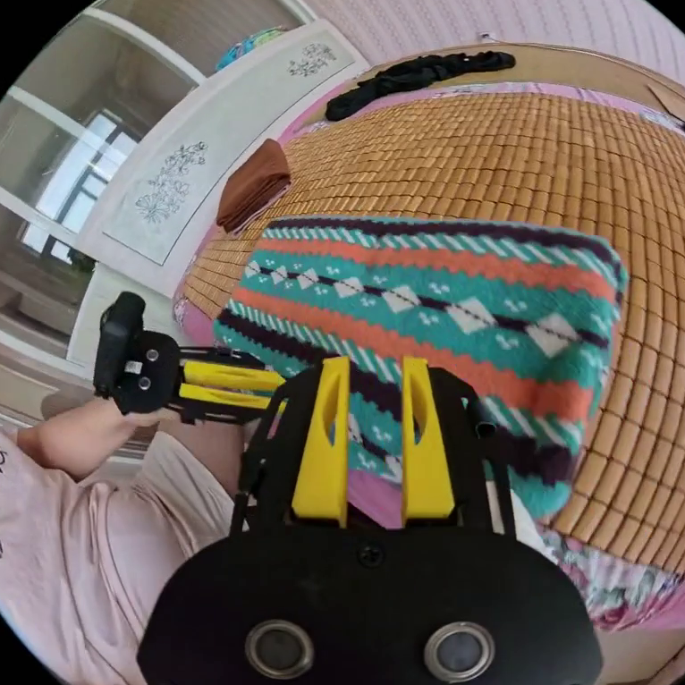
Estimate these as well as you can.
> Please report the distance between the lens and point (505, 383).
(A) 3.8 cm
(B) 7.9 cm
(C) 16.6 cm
(C)
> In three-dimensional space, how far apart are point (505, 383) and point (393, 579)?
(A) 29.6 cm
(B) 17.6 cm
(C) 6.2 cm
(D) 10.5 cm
(B)
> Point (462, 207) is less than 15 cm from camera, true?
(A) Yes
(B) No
(B)
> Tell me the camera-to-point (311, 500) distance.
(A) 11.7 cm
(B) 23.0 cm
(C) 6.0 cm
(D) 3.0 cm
(C)
